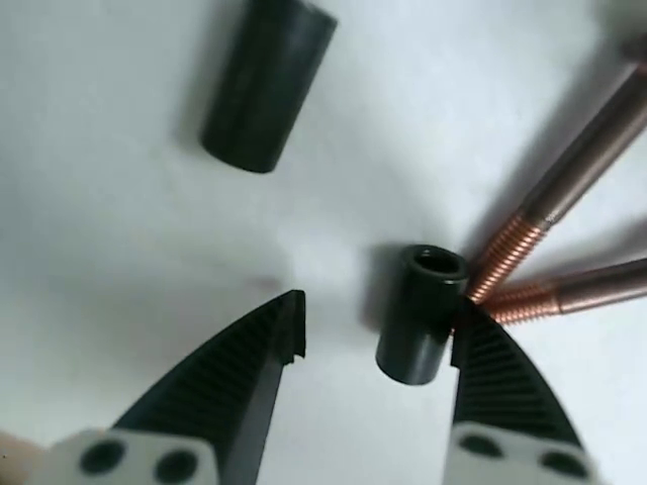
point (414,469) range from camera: 0.17 m
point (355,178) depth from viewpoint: 0.11 m
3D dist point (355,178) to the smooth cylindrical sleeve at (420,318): 0.04 m
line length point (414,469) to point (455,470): 0.11 m
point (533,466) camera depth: 0.07 m
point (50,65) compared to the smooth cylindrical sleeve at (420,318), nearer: point (50,65)
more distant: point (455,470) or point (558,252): point (558,252)
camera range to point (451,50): 0.10 m
